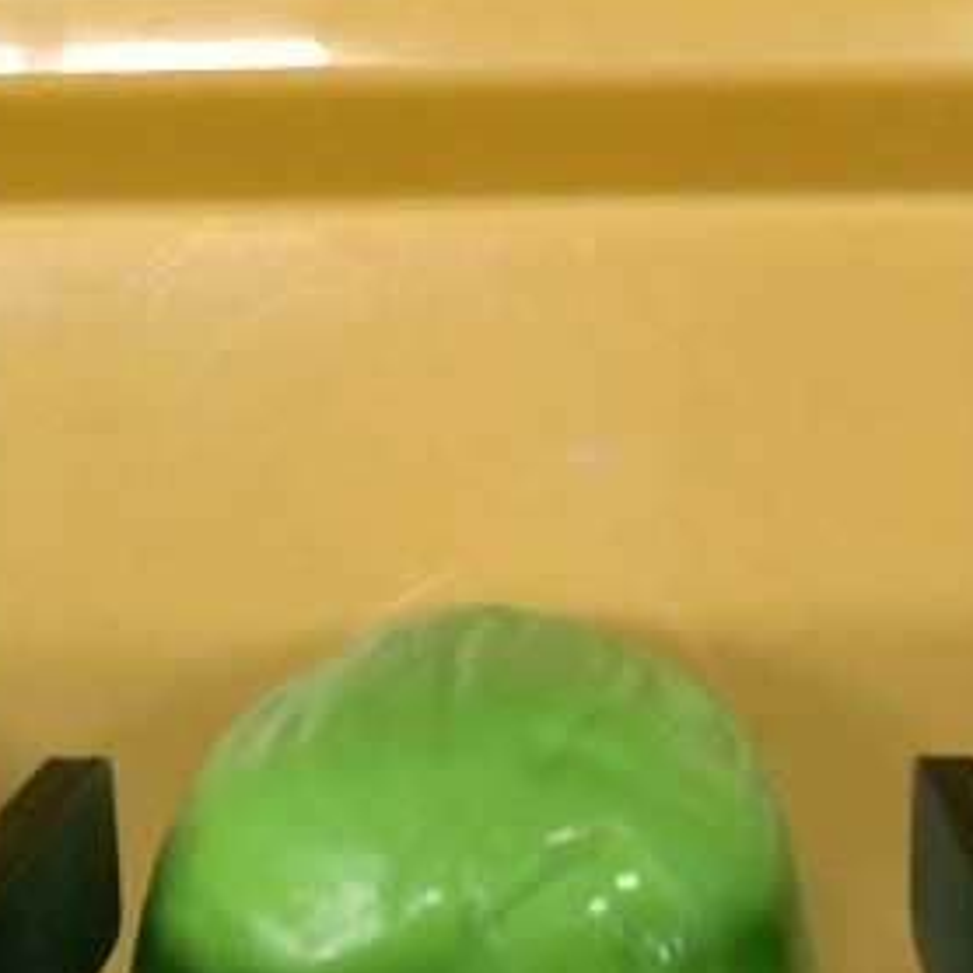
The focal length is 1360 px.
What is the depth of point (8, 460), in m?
0.190
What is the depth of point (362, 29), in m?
0.164
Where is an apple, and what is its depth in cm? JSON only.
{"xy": [467, 887], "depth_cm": 12.7}
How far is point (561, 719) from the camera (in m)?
0.137
